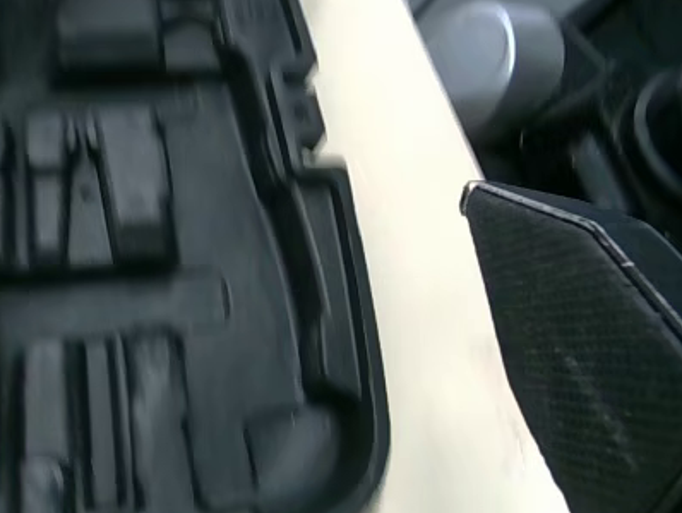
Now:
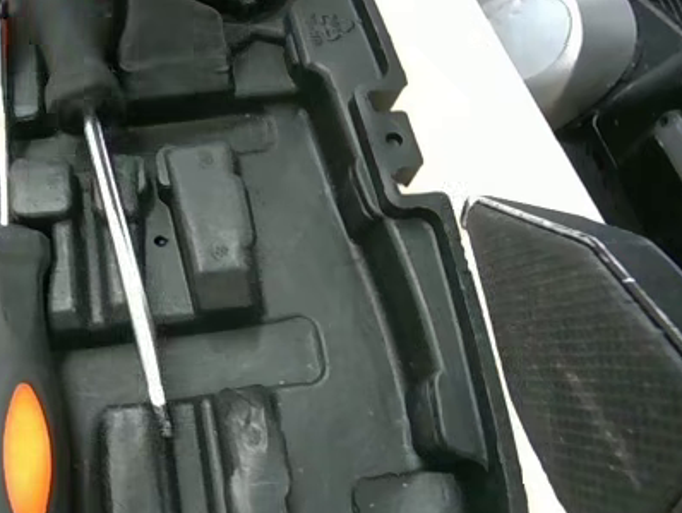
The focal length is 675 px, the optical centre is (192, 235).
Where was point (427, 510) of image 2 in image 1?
[310, 438]
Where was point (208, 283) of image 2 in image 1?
[127, 235]
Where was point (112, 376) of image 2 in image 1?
[33, 313]
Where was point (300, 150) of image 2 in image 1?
[221, 120]
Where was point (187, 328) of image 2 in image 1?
[106, 273]
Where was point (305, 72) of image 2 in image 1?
[230, 51]
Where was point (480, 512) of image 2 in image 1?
[355, 440]
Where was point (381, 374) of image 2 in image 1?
[278, 320]
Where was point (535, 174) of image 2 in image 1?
[433, 155]
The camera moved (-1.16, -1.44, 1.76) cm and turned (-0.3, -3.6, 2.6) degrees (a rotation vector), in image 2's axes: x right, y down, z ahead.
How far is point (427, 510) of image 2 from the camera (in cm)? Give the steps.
Same point in image 1: (310, 438)
Lens distortion: small
With the camera's turn undone = (310, 438) rotated by (0.3, 3.6, -2.6) degrees = (363, 430)
Disparity in y = 430 - 510 = -80 px
Pixels from centre = 430 - 235 = 195 px
Depth = (focal length · move down - pixels from centre · move ahead) / disparity = (675 · (-1.44) - 195 · 1.76) / (-80) = (-972 - 343.2) / (-80) = -1315.2 / (-80) = 16.4 cm
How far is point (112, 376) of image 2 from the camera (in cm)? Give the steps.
Same point in image 1: (33, 313)
Lens distortion: small
With the camera's turn undone = (33, 313) rotated by (0.3, 3.6, -2.6) degrees = (81, 315)
Disparity in y = 315 - 376 = -61 px
Pixels from centre = 315 - 235 = 80 px
Depth = (focal length · move down - pixels from centre · move ahead) / disparity = (675 · (-1.44) - 80 · 1.76) / (-61) = (-972 - 140.8) / (-61) = -1112.8 / (-61) = 18.2 cm
